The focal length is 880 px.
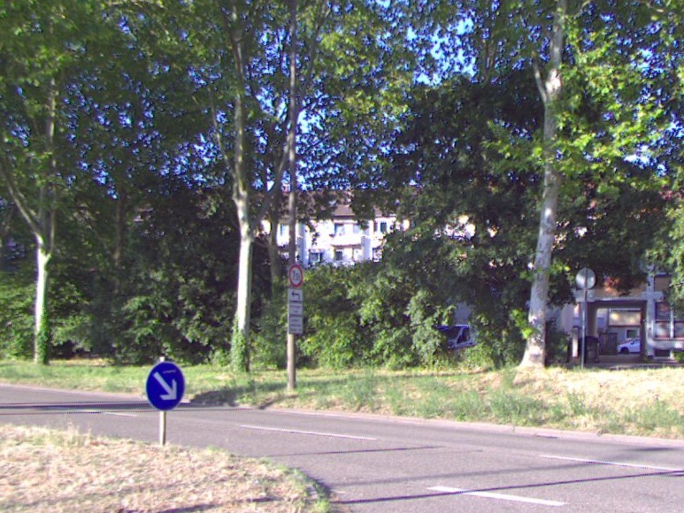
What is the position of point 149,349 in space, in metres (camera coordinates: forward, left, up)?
(39.15, 8.45, -3.99)

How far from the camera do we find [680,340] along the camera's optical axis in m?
49.2

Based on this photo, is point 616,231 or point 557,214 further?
point 616,231

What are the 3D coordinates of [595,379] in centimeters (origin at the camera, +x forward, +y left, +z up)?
(2005, -592, -275)

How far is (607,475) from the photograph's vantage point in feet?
33.0

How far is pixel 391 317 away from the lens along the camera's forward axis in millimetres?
34664

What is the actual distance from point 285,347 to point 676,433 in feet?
69.4

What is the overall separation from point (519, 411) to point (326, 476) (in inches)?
342

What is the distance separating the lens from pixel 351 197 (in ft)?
144

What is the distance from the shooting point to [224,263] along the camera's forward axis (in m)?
38.8

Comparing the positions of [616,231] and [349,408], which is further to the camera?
[616,231]

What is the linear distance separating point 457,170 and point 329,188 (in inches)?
586

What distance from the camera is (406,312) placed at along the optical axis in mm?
35328

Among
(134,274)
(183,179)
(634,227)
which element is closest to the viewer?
(634,227)

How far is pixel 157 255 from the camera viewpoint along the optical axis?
3831cm

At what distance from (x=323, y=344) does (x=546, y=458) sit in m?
22.0

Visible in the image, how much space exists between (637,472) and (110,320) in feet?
105

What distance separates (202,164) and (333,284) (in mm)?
9758

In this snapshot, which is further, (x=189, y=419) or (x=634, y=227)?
(x=634, y=227)

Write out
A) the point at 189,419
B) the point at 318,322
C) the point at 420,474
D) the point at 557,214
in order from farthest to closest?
the point at 318,322 → the point at 557,214 → the point at 189,419 → the point at 420,474

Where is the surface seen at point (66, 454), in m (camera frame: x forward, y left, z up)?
(10.06, 3.14, -2.18)

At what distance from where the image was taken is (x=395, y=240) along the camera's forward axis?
2927 centimetres

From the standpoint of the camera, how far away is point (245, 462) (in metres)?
9.68
